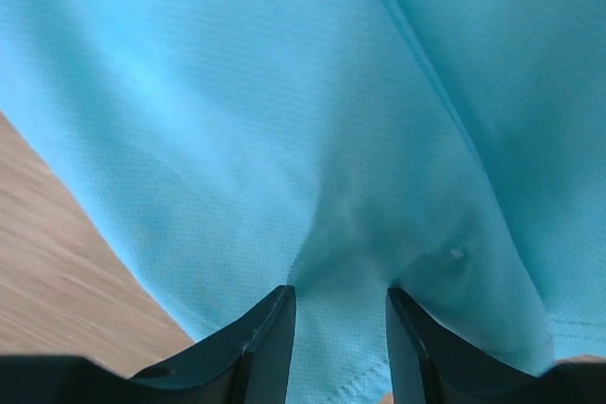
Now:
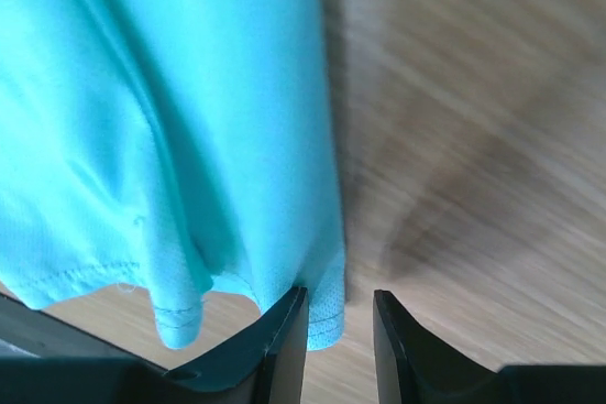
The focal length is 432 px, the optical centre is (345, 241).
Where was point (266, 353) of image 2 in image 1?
on the gripper
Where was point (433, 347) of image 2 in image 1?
on the gripper
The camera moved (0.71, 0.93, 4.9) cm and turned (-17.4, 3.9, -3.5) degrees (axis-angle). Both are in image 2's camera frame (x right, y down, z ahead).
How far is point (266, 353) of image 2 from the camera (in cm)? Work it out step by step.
In image 1: it moves with the camera, so can't triangulate
Depth by eye: about 8.4 cm
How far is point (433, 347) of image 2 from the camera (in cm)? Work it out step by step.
In image 1: it moves with the camera, so can't triangulate
Depth by eye: about 8.9 cm
